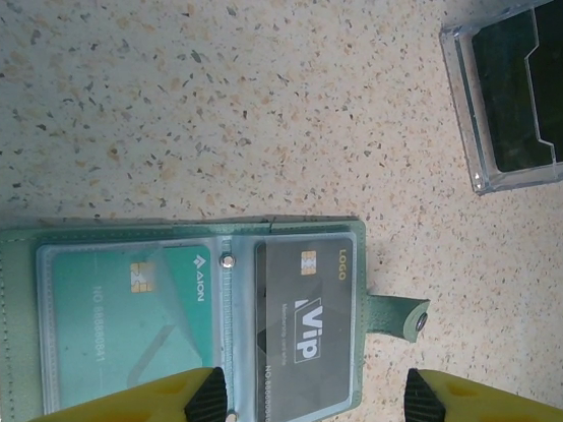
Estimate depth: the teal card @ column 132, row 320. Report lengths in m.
The teal card @ column 132, row 320 sits about 0.144 m away.

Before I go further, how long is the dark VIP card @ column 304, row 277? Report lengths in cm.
It's about 8.5 cm long.

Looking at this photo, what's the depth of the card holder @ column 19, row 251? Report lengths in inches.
It's 5.2 in away.

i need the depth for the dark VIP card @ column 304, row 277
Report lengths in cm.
18.4 cm or so.

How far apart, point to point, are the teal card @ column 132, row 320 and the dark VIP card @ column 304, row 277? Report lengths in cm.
It's about 7.5 cm.

